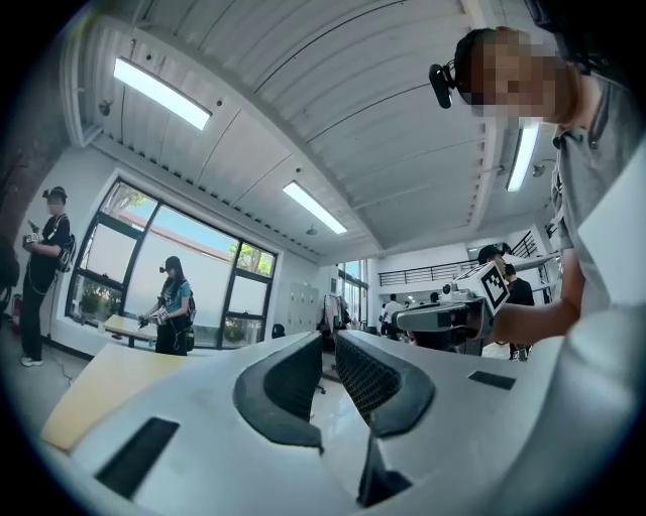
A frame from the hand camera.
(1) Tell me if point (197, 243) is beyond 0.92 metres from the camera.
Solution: yes
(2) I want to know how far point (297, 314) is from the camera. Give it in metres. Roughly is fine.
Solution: 2.91 metres
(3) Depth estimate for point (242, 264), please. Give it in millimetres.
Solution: 2891 millimetres
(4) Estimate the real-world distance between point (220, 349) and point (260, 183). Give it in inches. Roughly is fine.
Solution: 114 inches
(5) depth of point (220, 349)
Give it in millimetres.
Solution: 2179 millimetres
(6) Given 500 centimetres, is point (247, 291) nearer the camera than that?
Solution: yes
